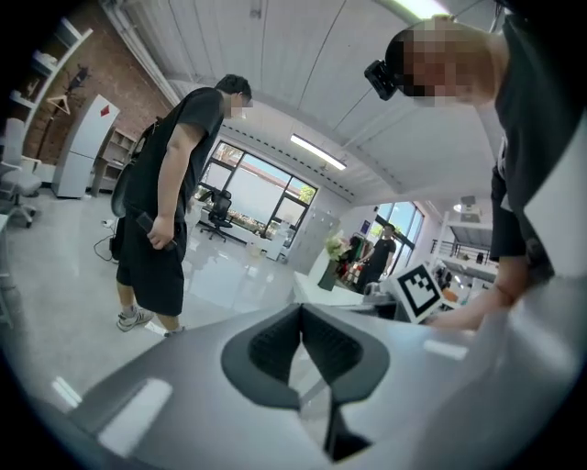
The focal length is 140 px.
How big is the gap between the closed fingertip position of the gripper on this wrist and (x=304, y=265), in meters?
3.69

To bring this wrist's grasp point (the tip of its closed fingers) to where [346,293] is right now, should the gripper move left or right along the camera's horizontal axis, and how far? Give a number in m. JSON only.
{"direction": "right", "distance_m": 0.299}

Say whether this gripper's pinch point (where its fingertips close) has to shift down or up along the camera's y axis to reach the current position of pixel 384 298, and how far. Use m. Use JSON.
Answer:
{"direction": "down", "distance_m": 0.026}

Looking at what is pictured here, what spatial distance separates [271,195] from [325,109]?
2707 mm

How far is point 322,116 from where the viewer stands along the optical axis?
1.80 m

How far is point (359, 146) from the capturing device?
208.4cm

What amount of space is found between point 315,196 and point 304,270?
2.18m

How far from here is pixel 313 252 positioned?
12.192 feet

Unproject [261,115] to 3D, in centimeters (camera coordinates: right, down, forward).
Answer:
(-73.2, -244.6, 224.6)

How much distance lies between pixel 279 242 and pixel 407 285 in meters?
3.50

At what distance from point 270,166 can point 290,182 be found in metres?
0.77

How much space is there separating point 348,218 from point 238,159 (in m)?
3.85

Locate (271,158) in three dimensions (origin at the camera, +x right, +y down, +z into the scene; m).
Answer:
(-0.767, -2.203, 3.625)

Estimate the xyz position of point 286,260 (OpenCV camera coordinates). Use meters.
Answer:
(-0.308, 0.695, 3.758)

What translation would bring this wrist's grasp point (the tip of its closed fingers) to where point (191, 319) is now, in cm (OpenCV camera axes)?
(-83.0, 60.2, 69.9)

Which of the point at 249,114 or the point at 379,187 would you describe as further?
the point at 379,187

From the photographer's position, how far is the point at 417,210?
4717mm

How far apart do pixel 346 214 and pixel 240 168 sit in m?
3.56

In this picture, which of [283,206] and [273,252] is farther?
[283,206]

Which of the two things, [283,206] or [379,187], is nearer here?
[379,187]

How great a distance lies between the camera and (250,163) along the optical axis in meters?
3.72

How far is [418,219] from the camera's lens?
4773 mm

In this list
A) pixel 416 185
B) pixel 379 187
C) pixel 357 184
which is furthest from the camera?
pixel 357 184

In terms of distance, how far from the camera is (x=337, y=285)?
3.10 m

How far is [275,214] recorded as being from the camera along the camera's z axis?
410.0cm

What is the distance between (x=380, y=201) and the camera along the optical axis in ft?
10.43

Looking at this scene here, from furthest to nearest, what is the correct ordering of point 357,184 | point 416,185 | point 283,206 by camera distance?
point 283,206
point 357,184
point 416,185
